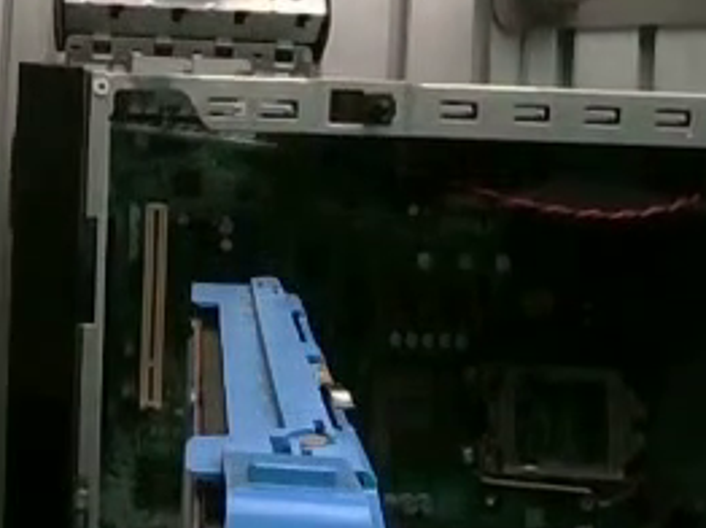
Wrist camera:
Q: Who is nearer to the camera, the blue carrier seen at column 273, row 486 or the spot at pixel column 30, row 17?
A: blue carrier seen at column 273, row 486
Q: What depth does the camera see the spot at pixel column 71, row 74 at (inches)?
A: 11.5
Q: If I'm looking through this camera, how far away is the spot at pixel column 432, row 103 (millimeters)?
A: 317
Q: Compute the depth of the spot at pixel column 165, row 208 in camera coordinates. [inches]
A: 17.6
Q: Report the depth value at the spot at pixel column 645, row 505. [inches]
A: 20.0
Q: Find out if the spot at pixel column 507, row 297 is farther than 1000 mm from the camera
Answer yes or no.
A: no
